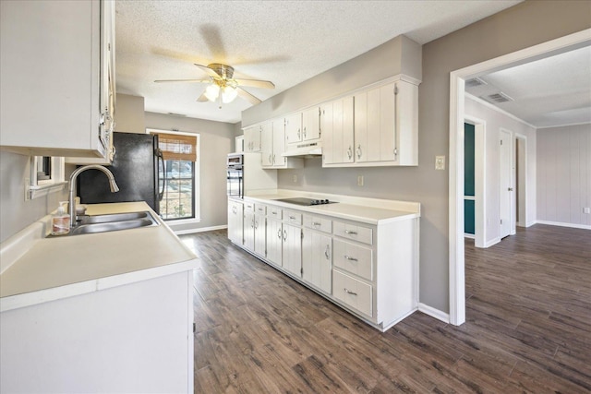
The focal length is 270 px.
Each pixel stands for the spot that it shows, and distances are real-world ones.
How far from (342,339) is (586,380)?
1534 millimetres

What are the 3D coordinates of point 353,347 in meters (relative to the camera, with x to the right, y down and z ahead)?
(0.43, 1.13, 2.01)

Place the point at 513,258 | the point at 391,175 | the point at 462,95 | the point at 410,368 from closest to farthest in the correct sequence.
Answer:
the point at 410,368 < the point at 462,95 < the point at 391,175 < the point at 513,258

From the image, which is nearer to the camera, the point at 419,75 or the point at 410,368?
the point at 410,368

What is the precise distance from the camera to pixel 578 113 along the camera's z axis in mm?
5316

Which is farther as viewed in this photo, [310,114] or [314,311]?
[310,114]

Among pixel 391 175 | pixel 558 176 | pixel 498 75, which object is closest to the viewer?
pixel 391 175

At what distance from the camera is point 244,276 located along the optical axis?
3.41 meters

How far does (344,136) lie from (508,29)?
60.0 inches

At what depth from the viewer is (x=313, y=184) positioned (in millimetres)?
3957

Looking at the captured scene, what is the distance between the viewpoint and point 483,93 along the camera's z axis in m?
4.04

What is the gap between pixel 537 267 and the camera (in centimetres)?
370

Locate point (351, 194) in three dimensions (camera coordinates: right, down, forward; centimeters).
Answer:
(68, -3, 327)

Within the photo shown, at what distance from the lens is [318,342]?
206 centimetres

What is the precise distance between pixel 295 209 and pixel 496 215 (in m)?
4.18

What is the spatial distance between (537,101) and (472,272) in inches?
127

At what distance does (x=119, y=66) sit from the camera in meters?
3.10

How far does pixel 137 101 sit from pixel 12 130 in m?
4.02

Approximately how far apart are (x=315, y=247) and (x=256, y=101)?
1.86 m

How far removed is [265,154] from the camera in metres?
4.47

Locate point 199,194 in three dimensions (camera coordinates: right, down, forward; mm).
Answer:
(-2133, -62, 5957)

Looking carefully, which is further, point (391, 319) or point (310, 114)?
point (310, 114)

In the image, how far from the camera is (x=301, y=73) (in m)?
3.32
